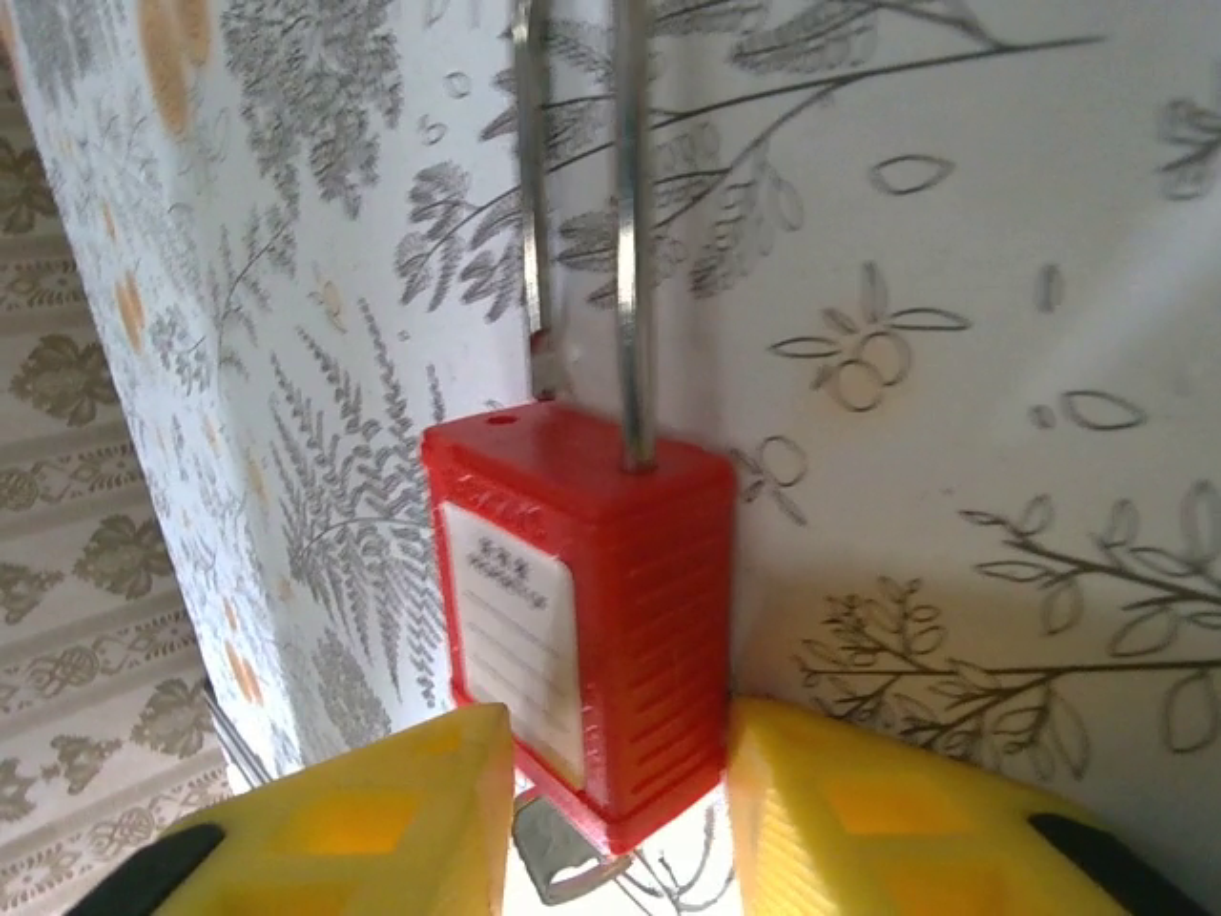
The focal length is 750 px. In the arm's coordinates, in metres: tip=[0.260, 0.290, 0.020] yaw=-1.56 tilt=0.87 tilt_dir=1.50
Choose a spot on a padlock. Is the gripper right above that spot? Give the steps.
Padlock: pixel (586, 525)
Spot straight below the gripper: (625, 741)
Error right in the picture ≈ 0.003 m
Error up in the picture ≈ 0.034 m
Picture right, in the arm's axes = (cos(yaw), sin(yaw)) = (cos(-1.56), sin(-1.56)) = (0.011, -1.000)
Picture up, in the arm's axes = (-sin(yaw), cos(yaw)) = (1.000, 0.011)
Move = error right * picture right + error up * picture up = 0.003 * (0.011, -1.000) + 0.034 * (1.000, 0.011) = (0.034, -0.003) m
Target = tip + move = (0.260, 0.290) + (0.034, -0.003) = (0.294, 0.287) m
Length of the move = sqrt(0.034^2 + (-0.003)^2) = 0.034 m
Lined up (within 0.02 m)? 0.034 >= 0.02, so no
